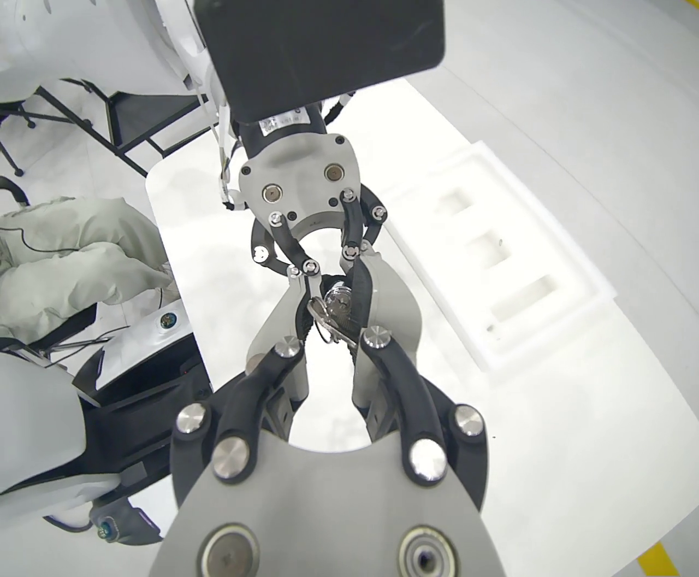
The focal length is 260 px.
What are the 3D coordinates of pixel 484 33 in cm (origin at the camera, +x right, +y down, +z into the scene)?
(75.8, -128.2, 124.0)

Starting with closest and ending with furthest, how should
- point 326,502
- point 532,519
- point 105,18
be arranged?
1. point 326,502
2. point 105,18
3. point 532,519

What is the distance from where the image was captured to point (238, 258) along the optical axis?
474 mm

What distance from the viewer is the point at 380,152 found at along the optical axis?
48.1 centimetres

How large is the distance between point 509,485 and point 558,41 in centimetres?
190.5

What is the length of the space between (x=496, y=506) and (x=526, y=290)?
0.949 feet

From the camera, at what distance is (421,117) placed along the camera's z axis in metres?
0.483

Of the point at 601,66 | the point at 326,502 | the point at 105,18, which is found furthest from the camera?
the point at 601,66

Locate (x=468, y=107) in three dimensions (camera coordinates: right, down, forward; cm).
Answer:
(59.5, -79.4, 115.4)

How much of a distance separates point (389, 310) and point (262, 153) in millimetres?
120

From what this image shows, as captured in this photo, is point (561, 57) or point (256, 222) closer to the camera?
point (256, 222)

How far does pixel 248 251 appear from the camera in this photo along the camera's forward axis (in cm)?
47.5

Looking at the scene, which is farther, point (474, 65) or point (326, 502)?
point (474, 65)

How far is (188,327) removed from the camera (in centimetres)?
71.6

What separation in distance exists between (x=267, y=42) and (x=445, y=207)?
0.390m

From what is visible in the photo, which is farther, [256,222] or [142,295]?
[142,295]

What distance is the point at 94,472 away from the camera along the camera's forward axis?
0.523 m

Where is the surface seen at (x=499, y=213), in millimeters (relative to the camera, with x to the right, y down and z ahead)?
(242, -99, 383)

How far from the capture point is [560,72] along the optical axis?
1.111 metres

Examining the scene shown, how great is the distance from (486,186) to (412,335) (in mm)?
396

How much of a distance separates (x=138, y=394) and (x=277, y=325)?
867 millimetres

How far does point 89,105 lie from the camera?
1648 mm

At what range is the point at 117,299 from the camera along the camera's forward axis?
72.6 centimetres
